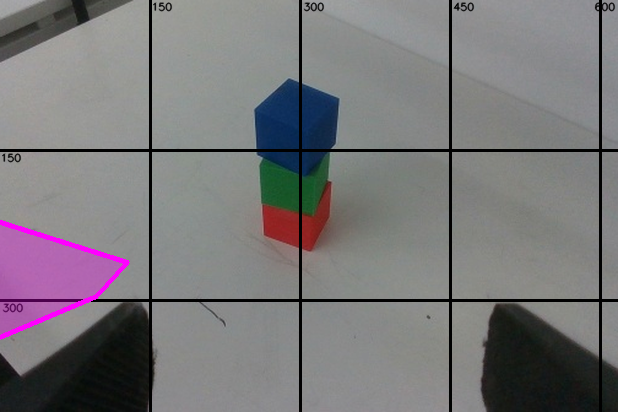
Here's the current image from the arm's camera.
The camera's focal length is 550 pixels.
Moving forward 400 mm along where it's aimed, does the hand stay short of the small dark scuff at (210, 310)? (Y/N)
N

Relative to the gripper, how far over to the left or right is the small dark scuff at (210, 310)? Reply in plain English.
78 mm to the left, roughly.

